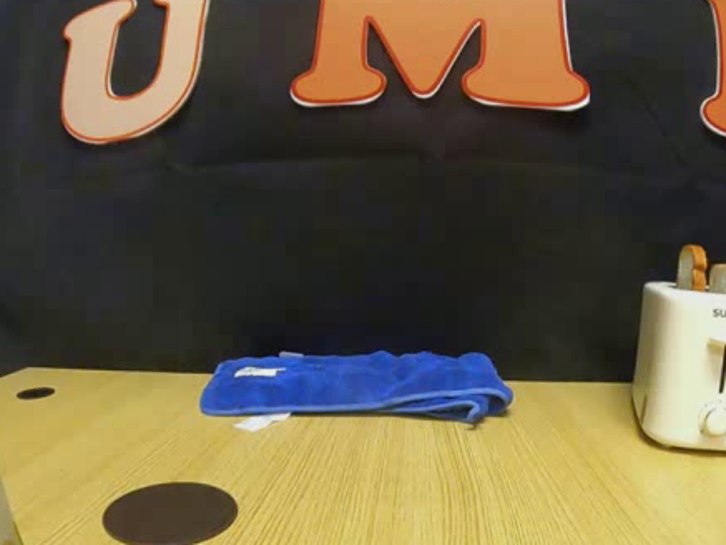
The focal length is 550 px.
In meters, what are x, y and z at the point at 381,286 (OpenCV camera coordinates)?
(0.024, 0.021, 0.693)

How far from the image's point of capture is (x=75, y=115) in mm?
736

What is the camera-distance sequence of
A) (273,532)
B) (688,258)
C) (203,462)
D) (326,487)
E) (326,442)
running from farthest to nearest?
(688,258) → (326,442) → (203,462) → (326,487) → (273,532)

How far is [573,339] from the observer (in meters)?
0.662

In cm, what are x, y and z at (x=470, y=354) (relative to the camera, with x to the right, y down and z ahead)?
(14.4, 12.2, 67.7)

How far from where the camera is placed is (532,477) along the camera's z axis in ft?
1.201

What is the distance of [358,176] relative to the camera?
674 millimetres

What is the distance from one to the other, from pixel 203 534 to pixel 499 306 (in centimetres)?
50.3

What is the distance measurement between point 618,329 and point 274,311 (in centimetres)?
47.7

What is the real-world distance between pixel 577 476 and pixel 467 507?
0.364 feet

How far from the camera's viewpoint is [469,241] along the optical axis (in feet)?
2.181

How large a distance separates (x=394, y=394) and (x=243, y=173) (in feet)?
1.286

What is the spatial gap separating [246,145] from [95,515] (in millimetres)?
553

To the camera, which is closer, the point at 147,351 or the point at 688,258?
the point at 688,258

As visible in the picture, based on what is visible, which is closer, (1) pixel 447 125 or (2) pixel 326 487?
(2) pixel 326 487

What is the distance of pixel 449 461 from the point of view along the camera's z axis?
0.408m

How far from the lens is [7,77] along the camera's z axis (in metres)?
0.753

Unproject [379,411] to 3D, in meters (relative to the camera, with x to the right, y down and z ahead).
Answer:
(0.018, 0.172, 0.555)

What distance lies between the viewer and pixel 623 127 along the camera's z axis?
605 mm

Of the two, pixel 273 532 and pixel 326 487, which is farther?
pixel 326 487

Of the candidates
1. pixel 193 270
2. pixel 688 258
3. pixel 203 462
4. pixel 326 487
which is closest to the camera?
pixel 326 487

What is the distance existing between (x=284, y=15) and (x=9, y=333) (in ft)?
2.428

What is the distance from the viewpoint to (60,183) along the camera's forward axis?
0.746m
